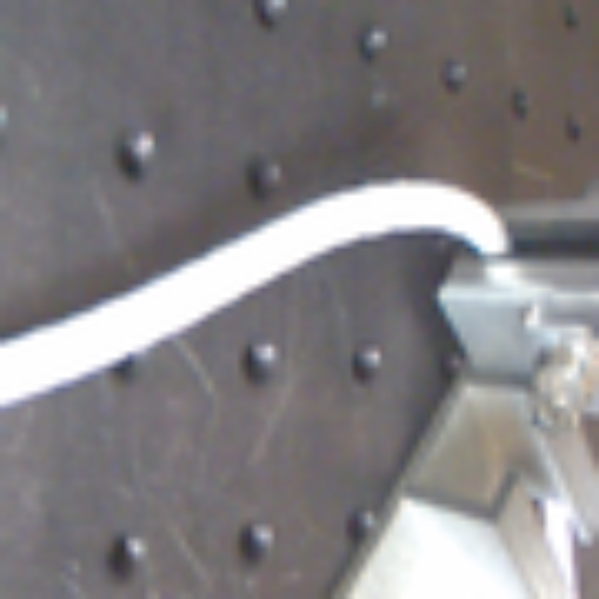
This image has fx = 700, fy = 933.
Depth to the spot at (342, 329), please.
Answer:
The estimated depth of the spot at (342, 329) from the camera is 13.7 cm.
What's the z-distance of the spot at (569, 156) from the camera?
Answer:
The camera is separated from the spot at (569, 156) by 18.2 cm.
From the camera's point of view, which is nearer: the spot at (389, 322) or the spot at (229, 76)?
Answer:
Of the two, the spot at (389, 322) and the spot at (229, 76), the one nearest the camera is the spot at (229, 76).
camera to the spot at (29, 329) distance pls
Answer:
From the lens, the spot at (29, 329) is about 10.3 cm away.
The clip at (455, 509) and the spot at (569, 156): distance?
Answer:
From the clip at (455, 509) to the spot at (569, 156) it is 9.0 cm.
